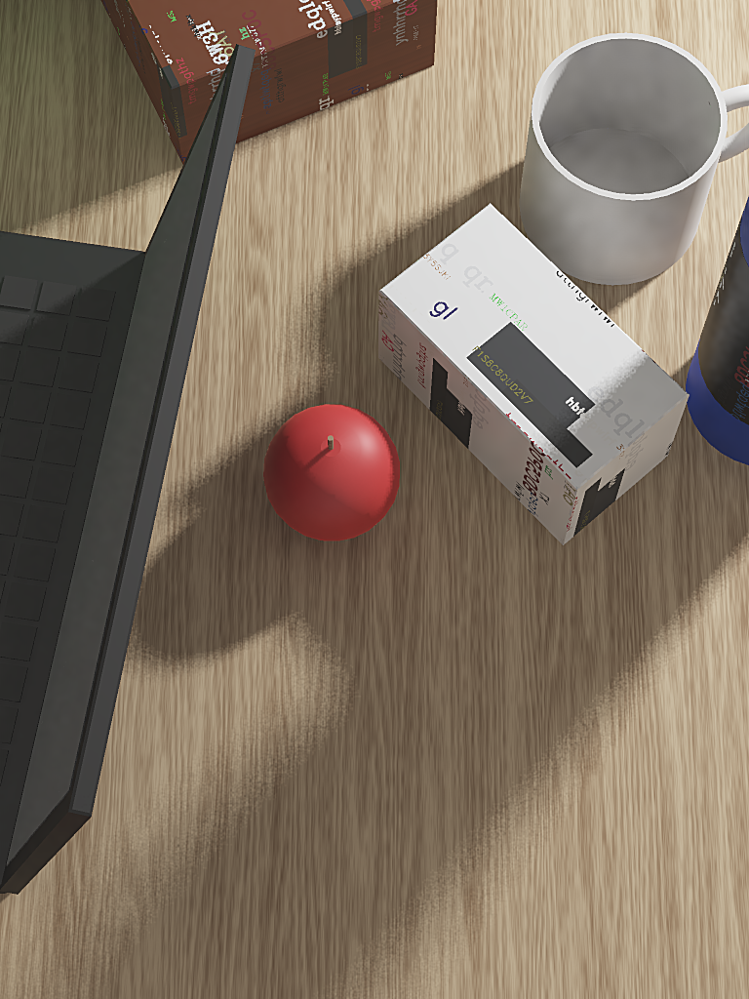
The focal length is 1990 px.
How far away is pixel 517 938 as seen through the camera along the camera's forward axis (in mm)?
851

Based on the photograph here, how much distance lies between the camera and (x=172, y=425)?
0.729m

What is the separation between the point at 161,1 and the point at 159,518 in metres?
0.247

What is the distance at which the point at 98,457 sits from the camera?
3.023 feet

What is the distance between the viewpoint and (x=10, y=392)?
0.933 meters

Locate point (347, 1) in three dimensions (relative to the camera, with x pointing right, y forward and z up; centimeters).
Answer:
(-1.3, 95.0, 23.7)

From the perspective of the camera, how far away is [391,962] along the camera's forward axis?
2.779 feet

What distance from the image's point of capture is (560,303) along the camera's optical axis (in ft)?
2.912

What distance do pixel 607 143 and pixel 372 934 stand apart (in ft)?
1.337

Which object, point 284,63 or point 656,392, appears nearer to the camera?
point 656,392

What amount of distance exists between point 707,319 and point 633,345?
0.124 ft

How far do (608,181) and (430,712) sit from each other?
0.285 meters

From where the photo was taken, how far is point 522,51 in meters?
1.020

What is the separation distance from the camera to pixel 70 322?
94.7 centimetres

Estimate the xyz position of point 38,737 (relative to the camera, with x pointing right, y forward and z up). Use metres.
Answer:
(-0.143, 0.848, -0.101)

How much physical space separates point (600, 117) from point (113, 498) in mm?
345

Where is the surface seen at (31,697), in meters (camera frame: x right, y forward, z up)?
(-0.151, 0.878, -0.087)

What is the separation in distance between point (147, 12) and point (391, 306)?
194mm

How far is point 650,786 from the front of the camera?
876mm
